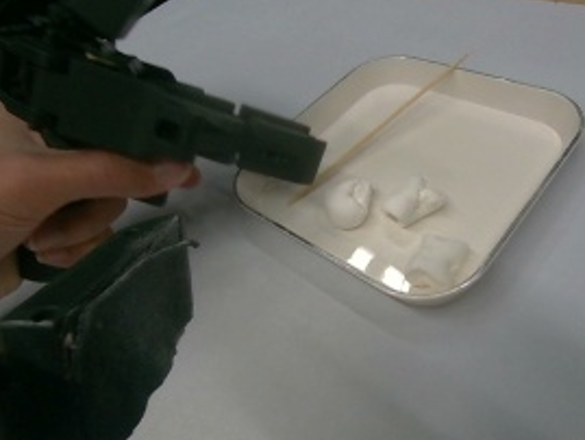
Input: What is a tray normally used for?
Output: It is normally used for holding or carrying things.
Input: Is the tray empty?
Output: No, it holds a few white lumps and a thin wooden stick.
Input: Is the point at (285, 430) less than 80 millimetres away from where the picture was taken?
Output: No.
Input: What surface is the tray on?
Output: It is on a plain, smooth grey surface.
